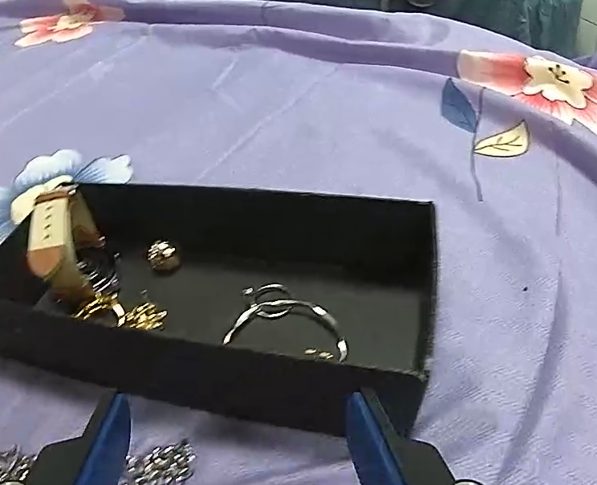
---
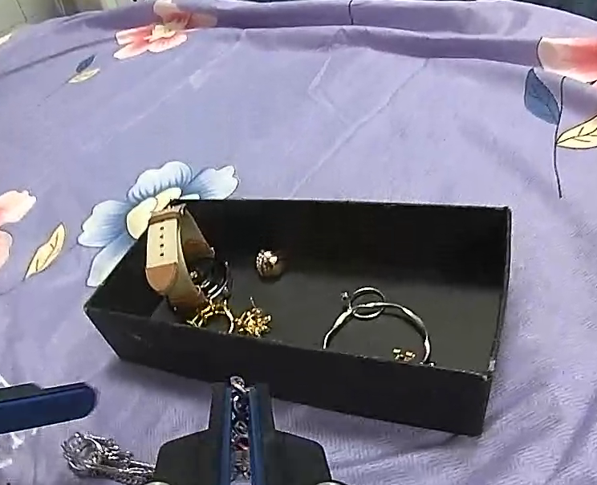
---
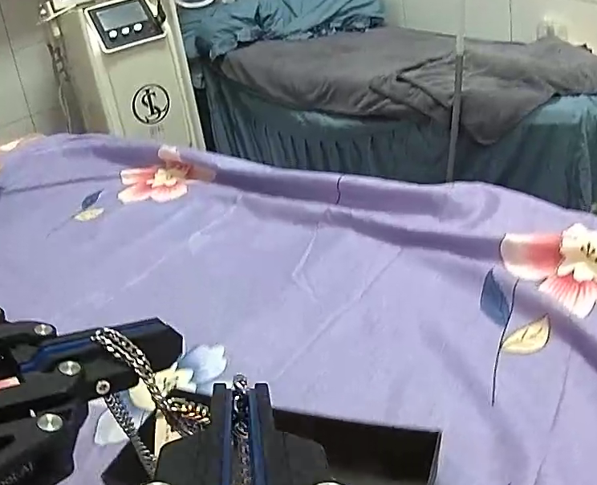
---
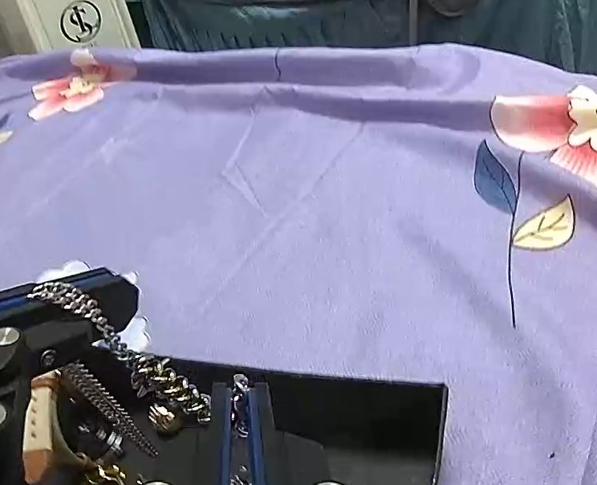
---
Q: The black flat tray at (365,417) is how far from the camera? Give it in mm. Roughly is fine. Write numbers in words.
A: one hundred ninety-four millimetres
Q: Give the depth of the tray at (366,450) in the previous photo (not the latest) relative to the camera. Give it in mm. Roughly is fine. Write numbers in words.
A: two hundred ninety-seven millimetres
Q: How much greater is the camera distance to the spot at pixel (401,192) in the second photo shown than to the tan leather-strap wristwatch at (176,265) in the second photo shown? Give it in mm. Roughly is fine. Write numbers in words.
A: eighty-three millimetres
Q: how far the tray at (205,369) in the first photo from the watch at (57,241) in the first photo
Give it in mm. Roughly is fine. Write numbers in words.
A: eighty-five millimetres
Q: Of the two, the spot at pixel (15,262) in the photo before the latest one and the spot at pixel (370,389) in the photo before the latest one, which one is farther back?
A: the spot at pixel (15,262) in the photo before the latest one
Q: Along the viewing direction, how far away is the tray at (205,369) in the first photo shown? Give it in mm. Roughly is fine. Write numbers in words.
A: one hundred sixty-three millimetres
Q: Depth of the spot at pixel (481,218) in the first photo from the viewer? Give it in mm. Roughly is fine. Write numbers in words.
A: two hundred fifty-nine millimetres
